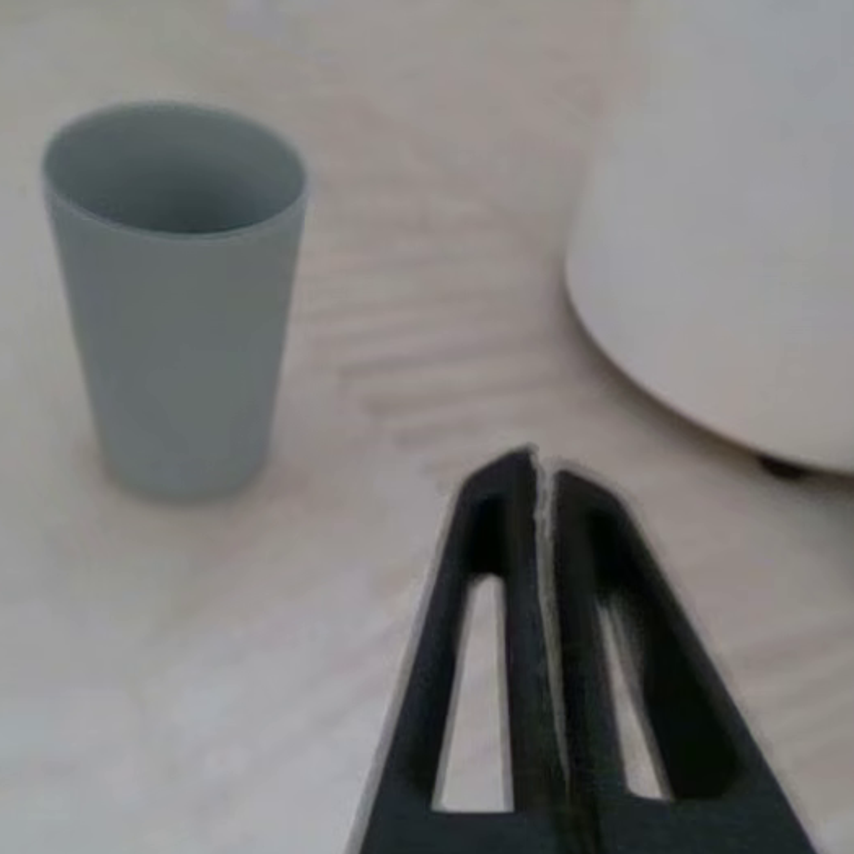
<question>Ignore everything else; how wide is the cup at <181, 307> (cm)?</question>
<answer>Looks like 6.7 cm.</answer>
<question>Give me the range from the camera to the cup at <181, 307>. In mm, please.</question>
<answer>About 311 mm.</answer>
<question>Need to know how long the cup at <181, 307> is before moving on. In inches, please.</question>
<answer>It's about 5.1 in long.</answer>
